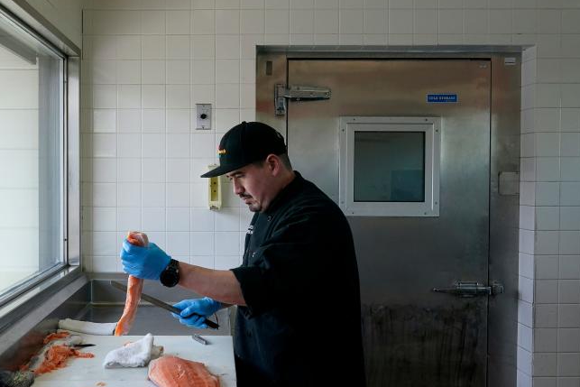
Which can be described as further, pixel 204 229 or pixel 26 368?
pixel 204 229

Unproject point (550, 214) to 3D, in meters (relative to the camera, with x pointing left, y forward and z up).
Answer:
(-1.40, 3.09, -0.11)

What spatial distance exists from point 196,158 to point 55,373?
1.51 metres

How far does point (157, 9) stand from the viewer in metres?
3.03

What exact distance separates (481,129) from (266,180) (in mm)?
1687

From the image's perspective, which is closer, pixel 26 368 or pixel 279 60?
pixel 26 368

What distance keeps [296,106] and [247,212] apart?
0.66m

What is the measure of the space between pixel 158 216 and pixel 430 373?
1.79 m

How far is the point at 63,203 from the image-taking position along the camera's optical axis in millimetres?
2985

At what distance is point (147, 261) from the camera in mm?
1860

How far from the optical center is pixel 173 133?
304cm

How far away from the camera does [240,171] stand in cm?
203

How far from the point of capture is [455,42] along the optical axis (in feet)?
10.2

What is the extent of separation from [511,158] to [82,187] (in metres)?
2.44

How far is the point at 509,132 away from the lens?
3216 mm

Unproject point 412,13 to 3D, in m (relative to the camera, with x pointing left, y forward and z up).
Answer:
(-0.67, 3.09, 0.98)

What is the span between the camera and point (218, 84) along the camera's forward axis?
9.99 ft

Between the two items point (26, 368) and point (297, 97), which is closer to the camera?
point (26, 368)

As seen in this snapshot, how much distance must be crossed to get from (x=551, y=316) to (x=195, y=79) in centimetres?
235

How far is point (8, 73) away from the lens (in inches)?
98.8

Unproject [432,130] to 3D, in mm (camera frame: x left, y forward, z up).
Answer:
(-801, 3188, 356)
